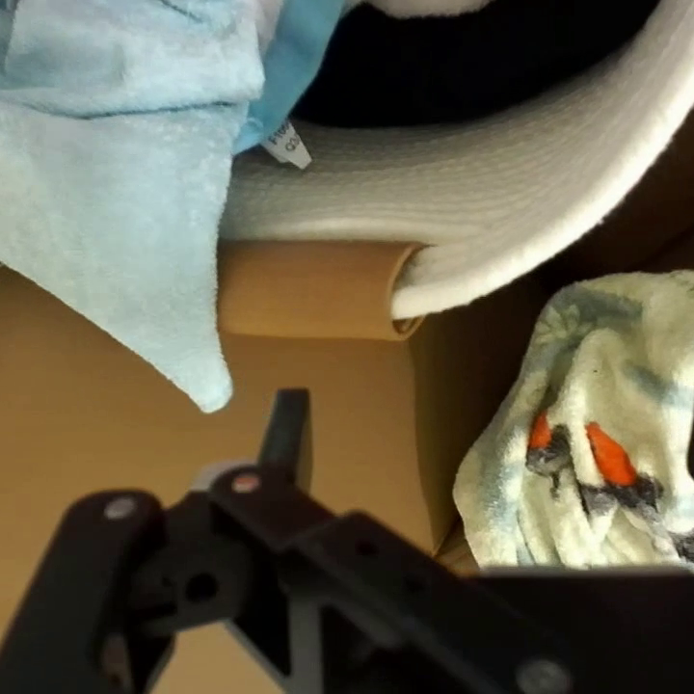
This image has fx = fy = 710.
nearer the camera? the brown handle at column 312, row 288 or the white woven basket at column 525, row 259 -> The white woven basket.
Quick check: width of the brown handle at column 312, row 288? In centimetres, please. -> About 3.4cm.
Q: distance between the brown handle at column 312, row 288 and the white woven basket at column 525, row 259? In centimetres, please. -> About 7.1cm.
